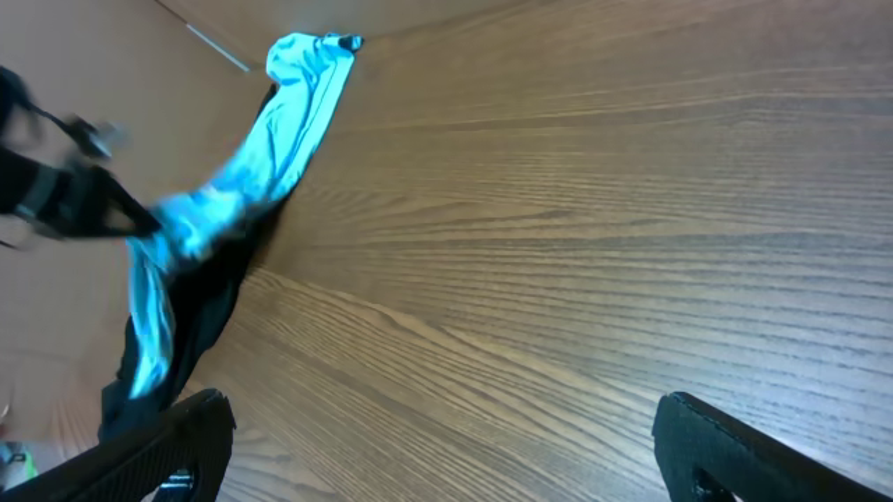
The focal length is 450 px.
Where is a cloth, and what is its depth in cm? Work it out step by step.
Position in the image: (205, 215)
Opposite edges: (132, 331), (329, 35)
Apparent size = √((329 - 132)² + (331 - 35)²) = 356 px
True size ≈ 49.0 cm
Depth = focal length × true size / apparent size = 450 × 49.0 / 356 = 61.9 cm
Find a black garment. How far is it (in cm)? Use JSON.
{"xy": [203, 292], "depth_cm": 62.8}
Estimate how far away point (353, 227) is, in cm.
51.8
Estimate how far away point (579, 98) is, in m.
0.410
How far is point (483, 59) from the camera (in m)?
0.511
